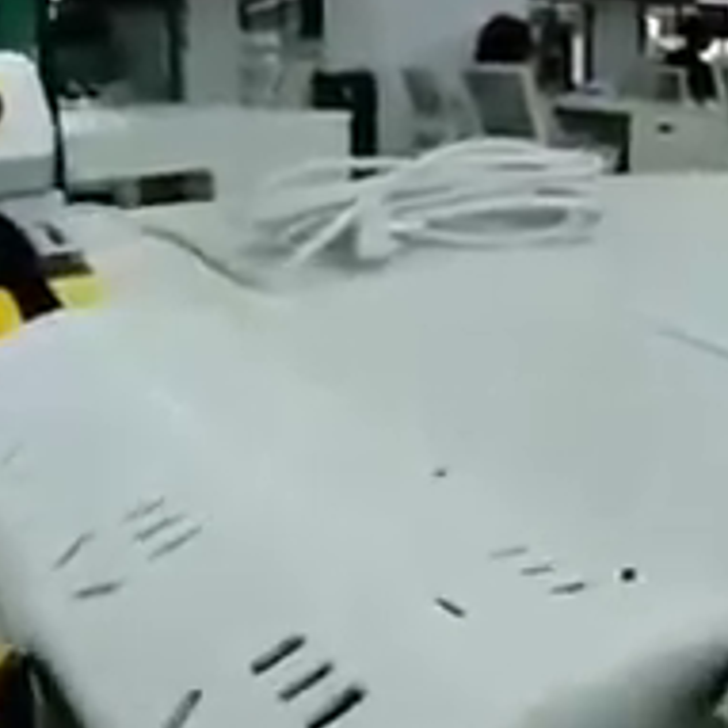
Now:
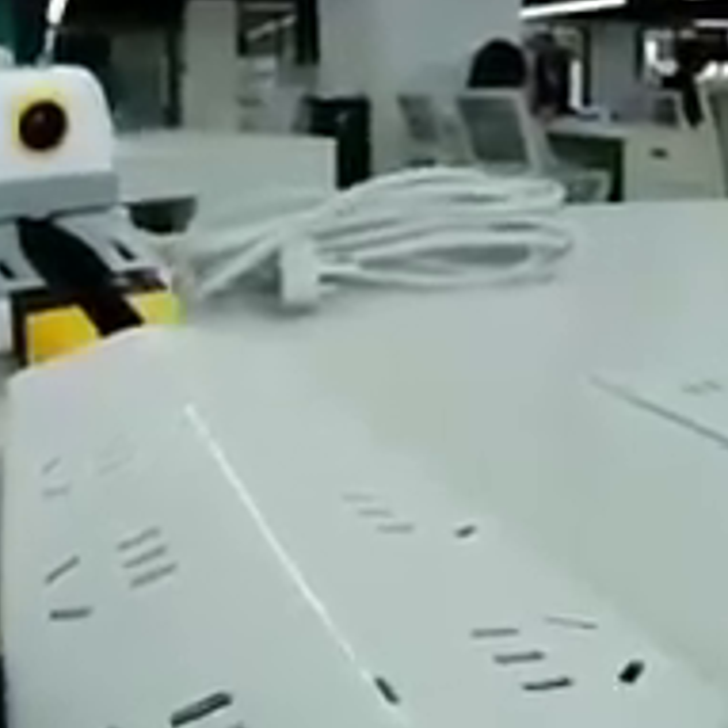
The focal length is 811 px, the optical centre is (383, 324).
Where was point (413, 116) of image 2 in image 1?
[418, 90]
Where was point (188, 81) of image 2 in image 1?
[190, 56]
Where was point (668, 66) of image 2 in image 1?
[672, 42]
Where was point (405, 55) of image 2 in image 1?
[411, 29]
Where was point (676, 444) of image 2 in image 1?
[719, 371]
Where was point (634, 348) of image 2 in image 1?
[672, 299]
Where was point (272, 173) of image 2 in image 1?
[286, 145]
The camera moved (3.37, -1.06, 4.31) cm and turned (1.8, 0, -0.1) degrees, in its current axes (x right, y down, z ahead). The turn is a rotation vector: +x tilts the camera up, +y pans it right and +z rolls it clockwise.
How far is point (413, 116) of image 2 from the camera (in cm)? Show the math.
Match in image 1: (418, 90)
Lens distortion: too large to triangulate
Depth by eye ≈ 445.0 cm
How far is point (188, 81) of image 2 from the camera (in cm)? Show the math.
Match in image 1: (190, 56)
Lens distortion: too large to triangulate
Depth by eye ≈ 538.3 cm
